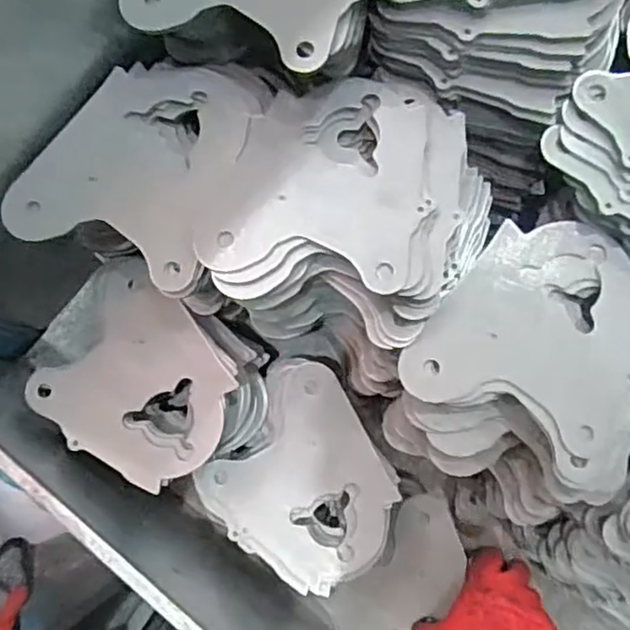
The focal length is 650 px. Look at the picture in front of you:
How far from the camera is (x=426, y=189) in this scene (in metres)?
0.410

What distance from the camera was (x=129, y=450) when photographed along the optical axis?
460 millimetres

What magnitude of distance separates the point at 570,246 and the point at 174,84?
0.289 m

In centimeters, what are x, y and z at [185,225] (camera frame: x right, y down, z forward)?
(-8.4, -5.8, 41.8)

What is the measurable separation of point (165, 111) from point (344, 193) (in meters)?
0.139

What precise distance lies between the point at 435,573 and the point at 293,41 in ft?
1.382

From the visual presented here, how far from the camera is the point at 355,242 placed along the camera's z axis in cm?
40.0

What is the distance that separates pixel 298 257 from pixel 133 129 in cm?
14.9

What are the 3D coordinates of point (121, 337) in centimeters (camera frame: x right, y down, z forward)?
(-14.3, 1.7, 47.8)

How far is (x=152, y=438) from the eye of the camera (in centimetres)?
45.9

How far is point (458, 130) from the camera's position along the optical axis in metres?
0.429

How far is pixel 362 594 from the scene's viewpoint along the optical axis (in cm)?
54.1

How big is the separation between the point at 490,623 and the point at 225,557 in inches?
8.41

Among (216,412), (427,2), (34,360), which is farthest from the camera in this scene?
(34,360)

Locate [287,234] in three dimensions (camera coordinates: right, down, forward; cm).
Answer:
(-1.7, -5.1, 40.5)

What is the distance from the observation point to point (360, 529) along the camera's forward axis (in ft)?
1.616

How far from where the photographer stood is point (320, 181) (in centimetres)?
41.6

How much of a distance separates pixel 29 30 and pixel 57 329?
31.3cm

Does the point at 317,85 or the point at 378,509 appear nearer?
the point at 317,85

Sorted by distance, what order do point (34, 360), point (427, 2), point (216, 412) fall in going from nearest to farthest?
point (427, 2) → point (216, 412) → point (34, 360)

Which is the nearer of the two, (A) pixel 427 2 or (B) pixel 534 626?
(A) pixel 427 2

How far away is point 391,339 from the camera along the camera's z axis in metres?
0.412

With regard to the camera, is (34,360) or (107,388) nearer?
(107,388)
